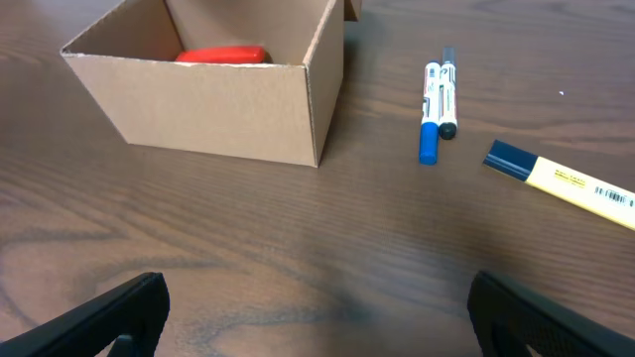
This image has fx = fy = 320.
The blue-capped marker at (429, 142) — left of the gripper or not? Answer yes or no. No.
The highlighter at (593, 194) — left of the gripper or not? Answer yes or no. No.
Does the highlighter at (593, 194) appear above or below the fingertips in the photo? Above.
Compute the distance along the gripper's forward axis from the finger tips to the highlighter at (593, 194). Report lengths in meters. 0.131
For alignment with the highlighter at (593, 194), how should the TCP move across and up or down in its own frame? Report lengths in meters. 0.198 to the right, then 0.034 down
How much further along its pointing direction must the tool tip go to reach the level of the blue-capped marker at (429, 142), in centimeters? 18.5
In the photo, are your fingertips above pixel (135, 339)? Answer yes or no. Yes.
